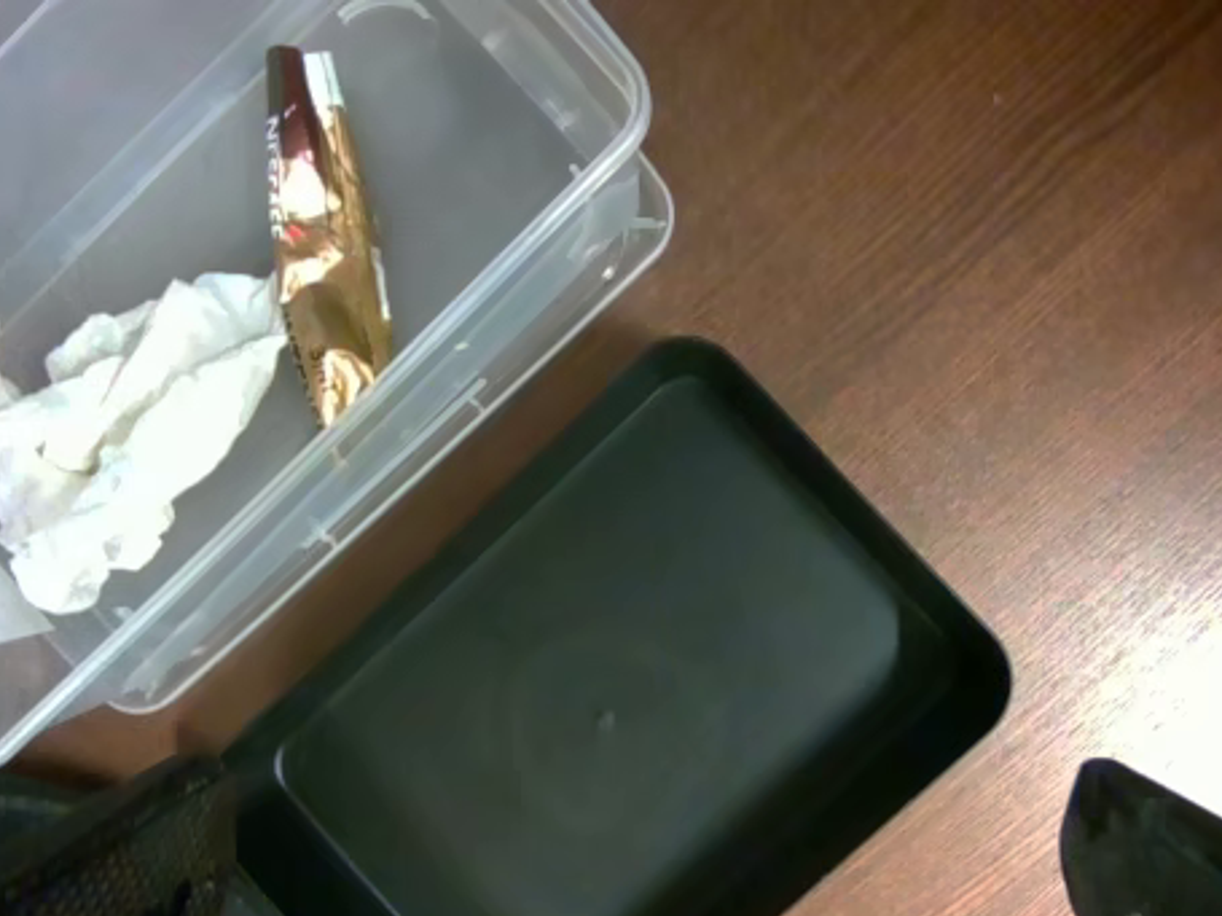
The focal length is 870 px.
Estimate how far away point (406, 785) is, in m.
0.368
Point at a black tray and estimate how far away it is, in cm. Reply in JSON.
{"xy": [670, 680], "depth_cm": 36.0}
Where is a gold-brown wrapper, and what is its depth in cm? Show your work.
Position in the image: (331, 291)
Endpoints: (275, 240), (371, 224)
Size in the image = sqrt((371 - 275)^2 + (240 - 224)^2) = 97 px
True size ≈ 3.8 cm
Depth = focal length * true size / size in the image = 870 * 3.8 / 97 = 34.1 cm
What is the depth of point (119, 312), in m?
0.388
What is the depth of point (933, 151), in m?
0.358
